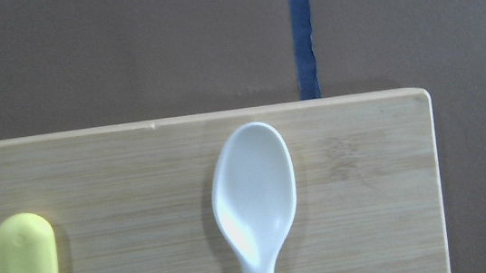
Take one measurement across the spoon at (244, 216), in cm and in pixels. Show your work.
Physical span ≈ 3.1 cm
Endpoints: (215, 216), (294, 216)
Span in pixels = 294 - 215 = 79 px
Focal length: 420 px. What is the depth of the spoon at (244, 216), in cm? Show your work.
Depth = focal length * physical span / span in pixels = 420 * 3.1 / 79 = 16.5 cm
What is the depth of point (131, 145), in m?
0.17
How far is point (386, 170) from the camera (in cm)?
17.9
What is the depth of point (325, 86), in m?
0.19
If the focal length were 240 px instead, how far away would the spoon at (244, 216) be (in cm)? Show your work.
Depth = focal length * physical span / span in pixels = 240 * 3.1 / 79 = 9.4 cm
